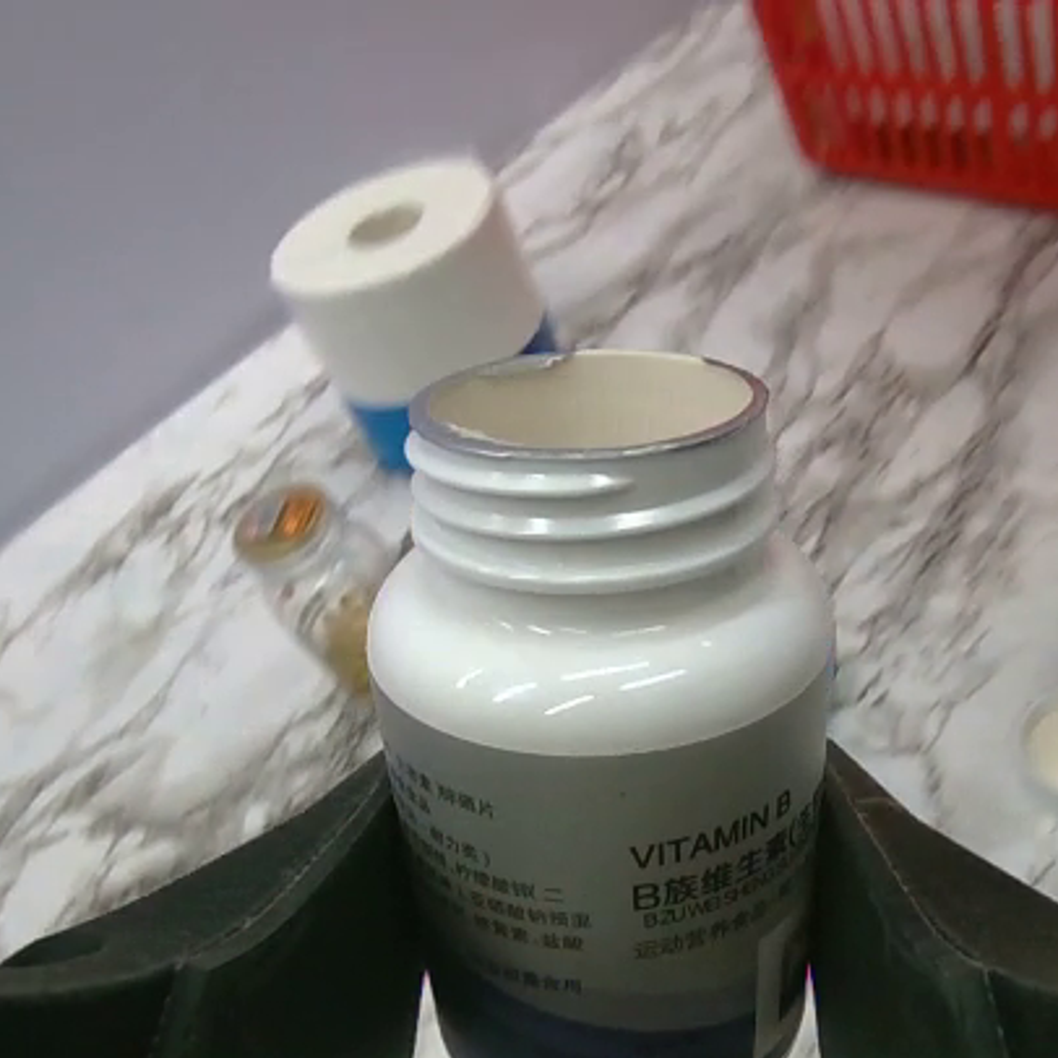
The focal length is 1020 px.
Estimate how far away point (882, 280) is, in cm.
50.7
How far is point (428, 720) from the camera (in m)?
0.096
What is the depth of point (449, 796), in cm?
9.9
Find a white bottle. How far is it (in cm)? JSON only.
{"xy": [603, 637], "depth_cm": 9.3}
